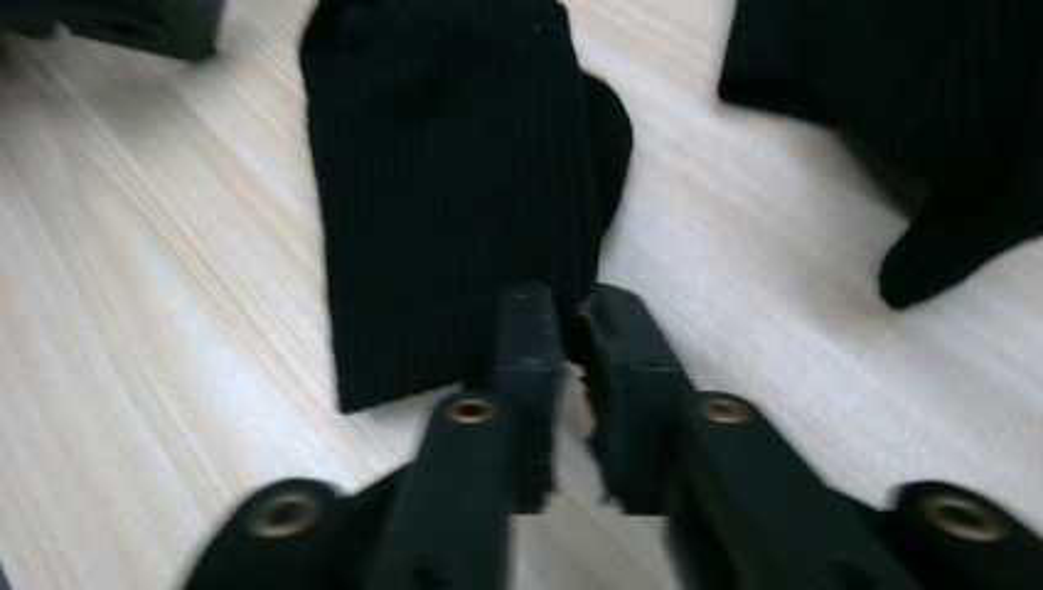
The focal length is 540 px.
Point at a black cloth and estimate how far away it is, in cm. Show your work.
Position in the image: (468, 133)
Edges: (322, 207), (623, 173)
Apparent size = sqrt((623 - 322)**2 + (207 - 173)**2) = 303 px
Physical size ~ 7.6 cm
Depth = focal length * physical size / apparent size = 540 * 7.6 / 303 = 13.5 cm
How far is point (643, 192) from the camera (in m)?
0.143
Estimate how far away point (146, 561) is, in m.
0.123
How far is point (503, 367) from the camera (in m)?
0.076
